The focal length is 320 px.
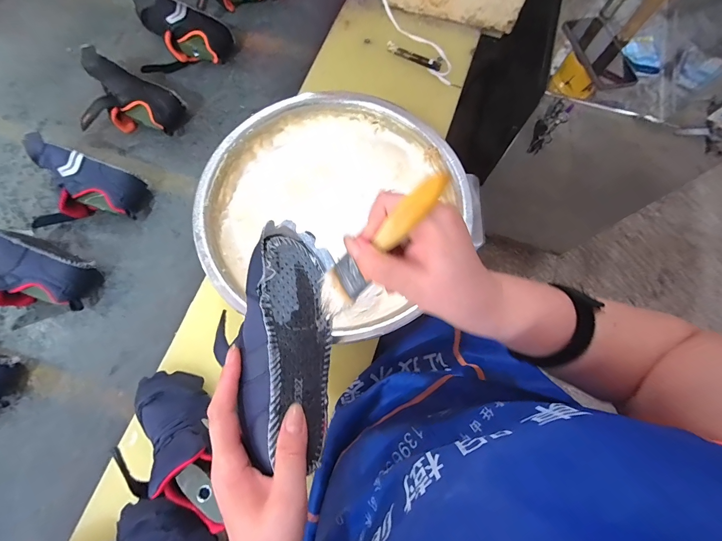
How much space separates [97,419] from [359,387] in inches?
14.63

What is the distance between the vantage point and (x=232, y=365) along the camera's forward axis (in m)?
0.247

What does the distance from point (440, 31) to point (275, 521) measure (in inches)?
30.97

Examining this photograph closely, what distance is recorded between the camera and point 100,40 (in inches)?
25.81

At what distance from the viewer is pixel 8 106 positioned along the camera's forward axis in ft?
2.040

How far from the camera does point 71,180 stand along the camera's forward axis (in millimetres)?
495

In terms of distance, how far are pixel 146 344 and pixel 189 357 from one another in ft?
0.367

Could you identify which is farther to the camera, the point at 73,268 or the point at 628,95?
the point at 628,95

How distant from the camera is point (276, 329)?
0.815 feet

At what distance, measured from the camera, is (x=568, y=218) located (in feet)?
4.254

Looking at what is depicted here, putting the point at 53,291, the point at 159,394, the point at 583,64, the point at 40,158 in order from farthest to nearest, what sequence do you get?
the point at 583,64
the point at 40,158
the point at 53,291
the point at 159,394

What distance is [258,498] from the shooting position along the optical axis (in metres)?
0.221

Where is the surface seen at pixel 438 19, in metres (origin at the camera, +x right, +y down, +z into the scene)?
(0.152, -0.495, 0.635)

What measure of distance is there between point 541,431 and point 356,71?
651 mm

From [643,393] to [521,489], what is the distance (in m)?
0.188

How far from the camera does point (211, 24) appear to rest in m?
0.614

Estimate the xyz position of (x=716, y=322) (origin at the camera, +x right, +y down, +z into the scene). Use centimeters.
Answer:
(141.1, 20.5, 128.1)

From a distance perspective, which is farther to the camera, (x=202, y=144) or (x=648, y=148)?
(x=648, y=148)

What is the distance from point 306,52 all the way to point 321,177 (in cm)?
37.3

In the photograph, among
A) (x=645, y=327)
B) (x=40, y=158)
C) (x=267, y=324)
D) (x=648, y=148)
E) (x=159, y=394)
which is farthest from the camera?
(x=648, y=148)

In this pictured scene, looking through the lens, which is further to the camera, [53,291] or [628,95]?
[628,95]

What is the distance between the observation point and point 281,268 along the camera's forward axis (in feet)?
0.862

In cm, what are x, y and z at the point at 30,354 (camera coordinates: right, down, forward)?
(-49.5, 12.6, 48.3)
